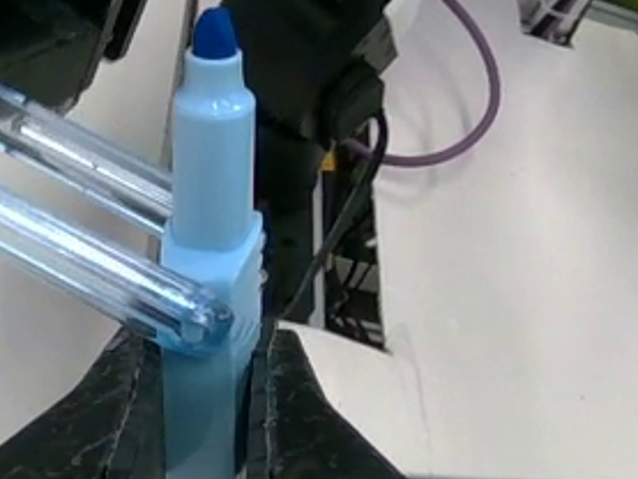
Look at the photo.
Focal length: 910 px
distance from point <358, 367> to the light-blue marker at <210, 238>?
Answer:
37.9 cm
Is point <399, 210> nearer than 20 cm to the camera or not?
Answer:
No
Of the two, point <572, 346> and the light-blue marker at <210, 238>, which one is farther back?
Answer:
Point <572, 346>
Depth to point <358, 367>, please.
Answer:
48.8 cm
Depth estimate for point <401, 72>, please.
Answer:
67.1 cm
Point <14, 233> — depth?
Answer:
11.9 cm
